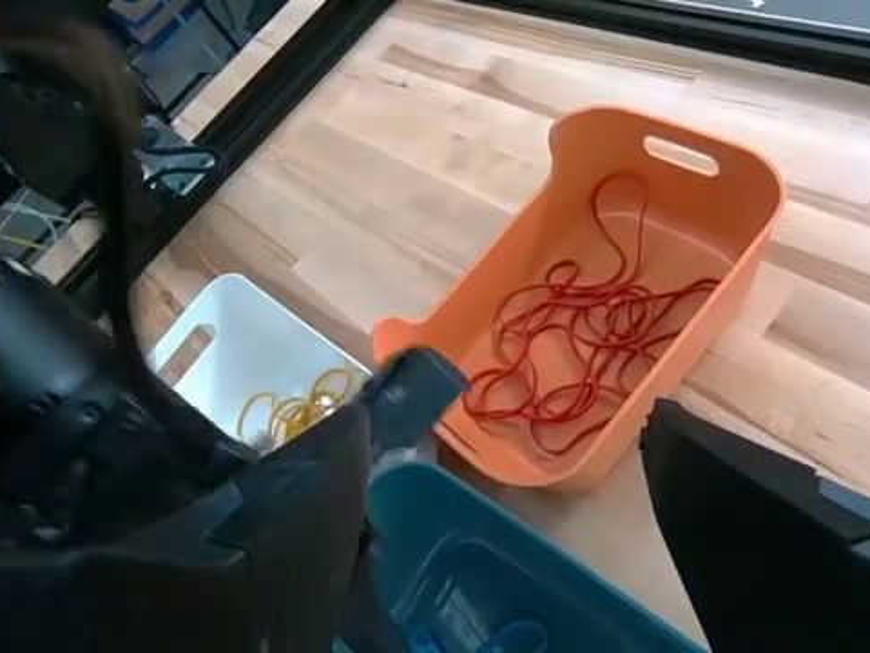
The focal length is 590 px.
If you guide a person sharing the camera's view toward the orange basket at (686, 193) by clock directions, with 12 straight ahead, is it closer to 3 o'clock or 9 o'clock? 3 o'clock
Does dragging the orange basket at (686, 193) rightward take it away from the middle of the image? yes
